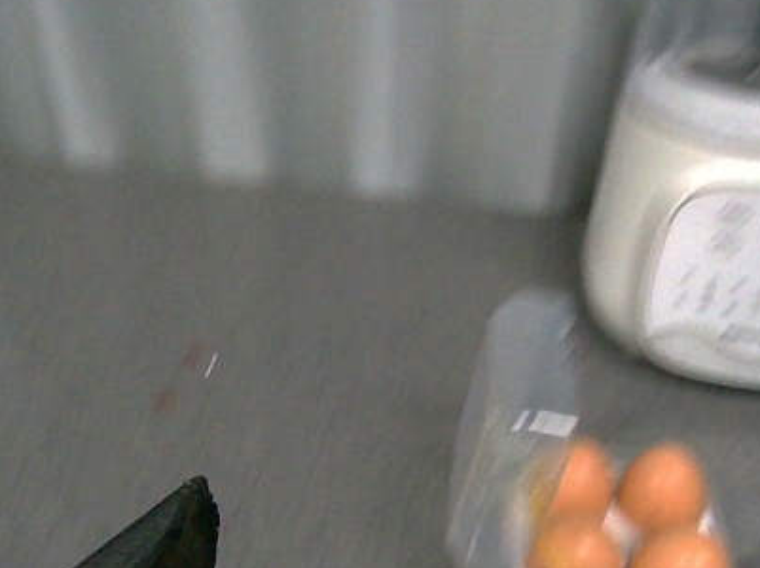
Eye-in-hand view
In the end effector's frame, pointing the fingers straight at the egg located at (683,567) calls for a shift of 0.086 m right and 0.164 m down.
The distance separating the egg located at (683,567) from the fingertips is 0.235 m.
